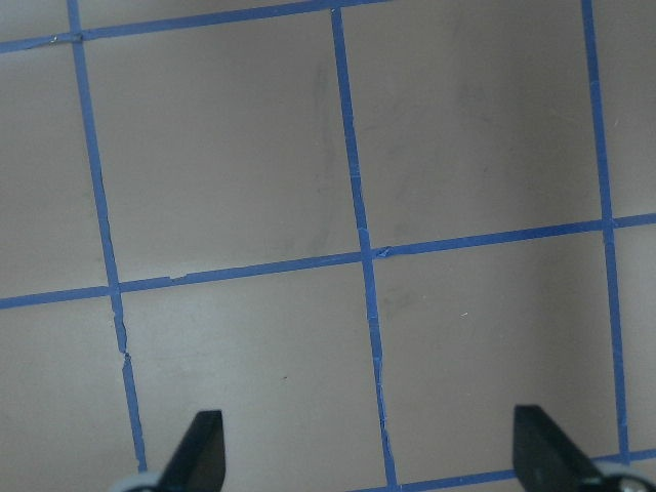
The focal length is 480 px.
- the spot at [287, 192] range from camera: 452 millimetres.
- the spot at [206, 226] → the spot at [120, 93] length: 147 millimetres.
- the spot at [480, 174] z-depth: 454 millimetres.
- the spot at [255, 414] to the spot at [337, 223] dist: 202 millimetres.
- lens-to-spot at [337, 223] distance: 454 millimetres.
